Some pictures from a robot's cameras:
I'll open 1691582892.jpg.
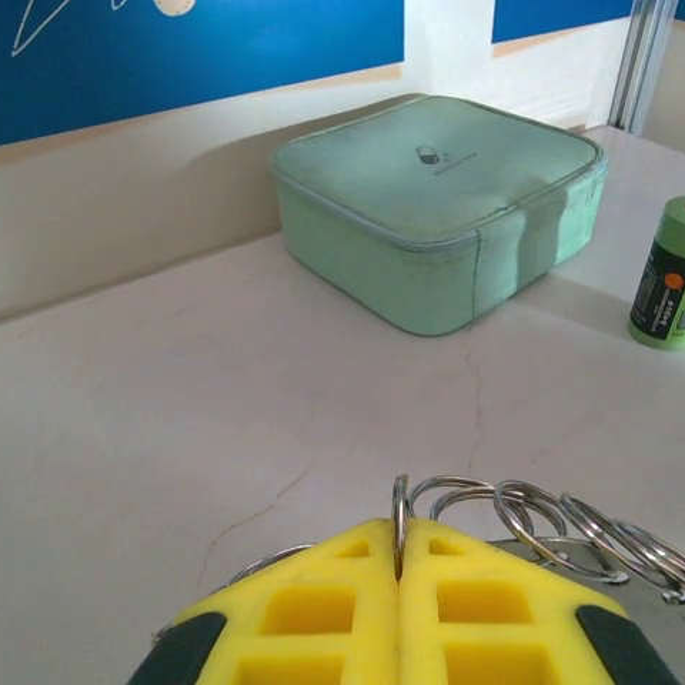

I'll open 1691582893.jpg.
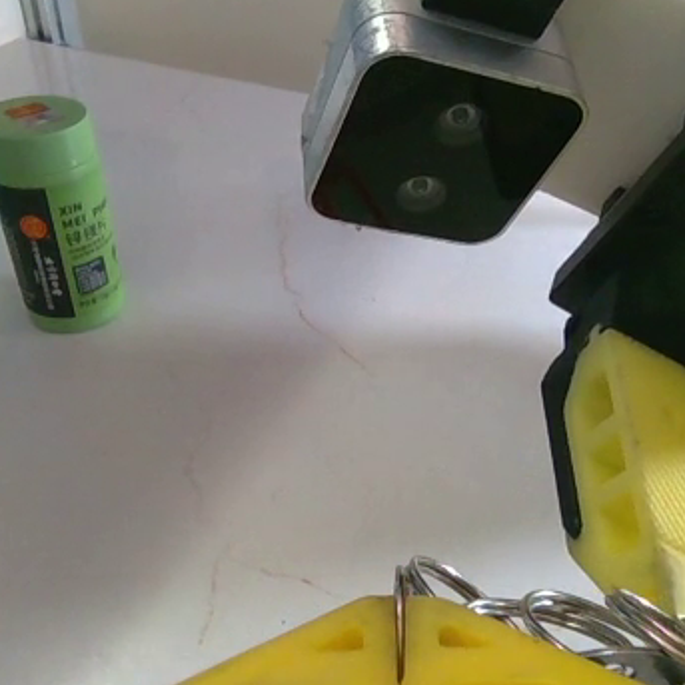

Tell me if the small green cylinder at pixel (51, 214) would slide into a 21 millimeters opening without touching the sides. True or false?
false
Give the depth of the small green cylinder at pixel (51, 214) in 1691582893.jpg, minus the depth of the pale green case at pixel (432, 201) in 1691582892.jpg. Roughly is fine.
-78 millimeters
